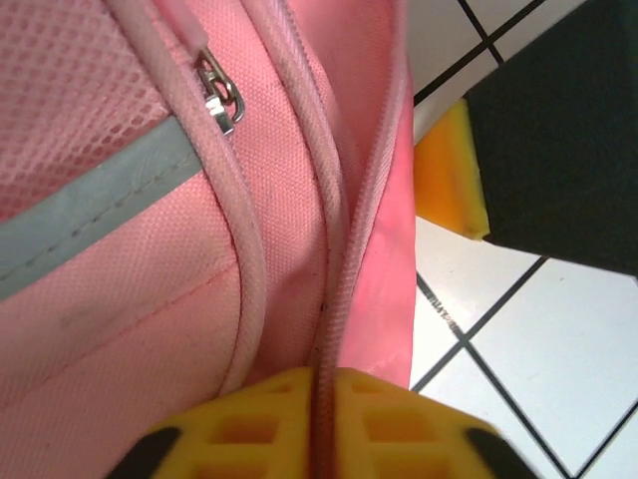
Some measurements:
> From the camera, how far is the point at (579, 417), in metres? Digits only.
0.199
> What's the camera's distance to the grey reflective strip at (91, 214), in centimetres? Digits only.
7.8
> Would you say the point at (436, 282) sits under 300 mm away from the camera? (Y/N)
Y
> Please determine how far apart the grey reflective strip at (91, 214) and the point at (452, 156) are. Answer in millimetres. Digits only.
83
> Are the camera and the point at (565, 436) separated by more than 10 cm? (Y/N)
Y
